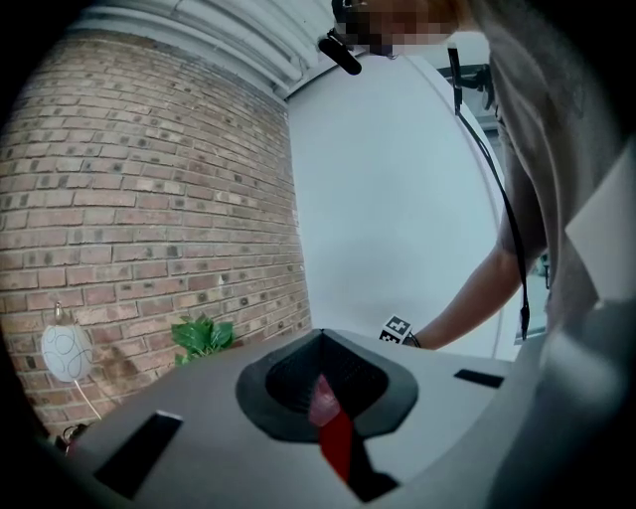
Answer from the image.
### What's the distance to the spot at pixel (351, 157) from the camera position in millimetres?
775

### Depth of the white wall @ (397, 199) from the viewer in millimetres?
658

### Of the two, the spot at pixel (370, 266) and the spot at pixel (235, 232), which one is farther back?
spot at pixel (370, 266)

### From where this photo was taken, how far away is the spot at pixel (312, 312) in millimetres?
966

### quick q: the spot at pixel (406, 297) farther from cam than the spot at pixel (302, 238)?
No.

